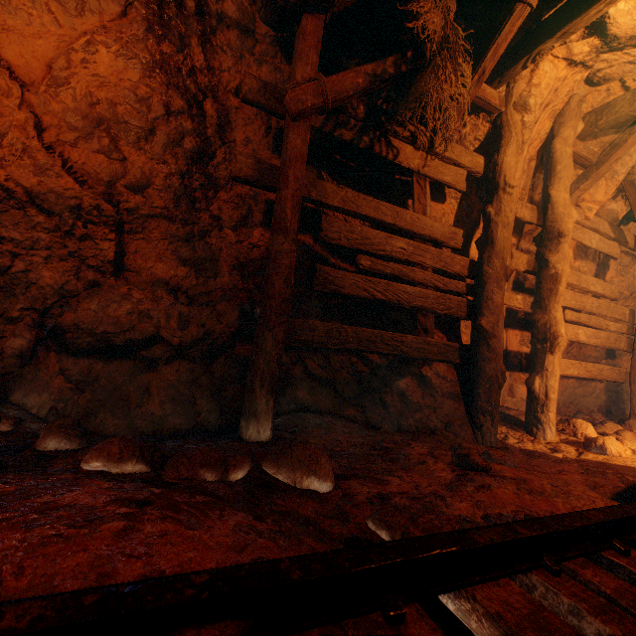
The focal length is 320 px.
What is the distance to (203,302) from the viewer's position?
9.71 feet

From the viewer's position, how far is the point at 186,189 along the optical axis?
9.55 feet

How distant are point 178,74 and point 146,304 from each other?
2.13 metres

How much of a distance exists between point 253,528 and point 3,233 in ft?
9.54

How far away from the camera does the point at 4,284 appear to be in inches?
99.1

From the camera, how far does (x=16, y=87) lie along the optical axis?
2441mm

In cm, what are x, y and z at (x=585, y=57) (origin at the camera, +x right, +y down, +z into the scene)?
(309, -301, 367)

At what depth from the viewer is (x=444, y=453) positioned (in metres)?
2.64

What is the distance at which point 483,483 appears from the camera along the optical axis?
1.99 metres

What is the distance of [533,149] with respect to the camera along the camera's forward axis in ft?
14.6

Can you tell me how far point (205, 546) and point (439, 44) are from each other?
412 cm

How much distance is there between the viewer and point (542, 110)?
4020 millimetres

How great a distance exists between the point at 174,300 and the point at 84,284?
71cm

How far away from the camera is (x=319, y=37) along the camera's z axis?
9.17 ft

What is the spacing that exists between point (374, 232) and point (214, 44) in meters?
2.35

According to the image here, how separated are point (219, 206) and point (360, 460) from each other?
2.58m

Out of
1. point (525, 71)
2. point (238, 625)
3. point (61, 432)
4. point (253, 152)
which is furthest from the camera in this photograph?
point (525, 71)

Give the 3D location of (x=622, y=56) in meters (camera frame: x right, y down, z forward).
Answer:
(3.56, -3.06, 3.72)

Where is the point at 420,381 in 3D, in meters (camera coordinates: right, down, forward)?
(1.15, 0.71, 3.56)

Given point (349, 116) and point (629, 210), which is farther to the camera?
point (629, 210)

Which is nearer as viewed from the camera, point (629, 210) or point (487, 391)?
point (487, 391)

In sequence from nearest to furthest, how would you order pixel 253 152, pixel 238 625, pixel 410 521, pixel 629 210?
pixel 238 625
pixel 410 521
pixel 253 152
pixel 629 210

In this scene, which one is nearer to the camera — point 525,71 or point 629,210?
point 525,71
